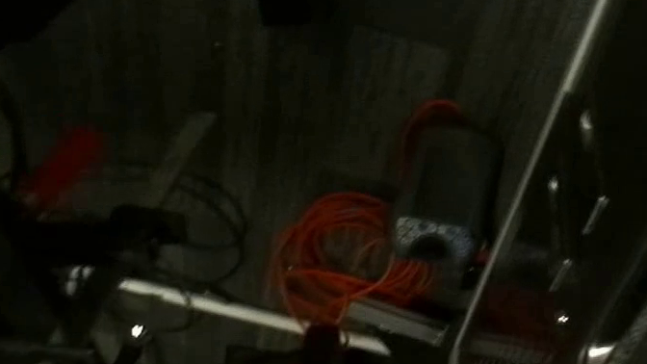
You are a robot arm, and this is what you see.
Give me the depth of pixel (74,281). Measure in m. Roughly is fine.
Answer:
0.4
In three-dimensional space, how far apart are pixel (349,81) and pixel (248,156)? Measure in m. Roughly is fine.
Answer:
0.3
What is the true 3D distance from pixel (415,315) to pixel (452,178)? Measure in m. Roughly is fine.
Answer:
0.4
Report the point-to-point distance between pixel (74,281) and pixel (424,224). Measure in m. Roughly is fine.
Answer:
0.9
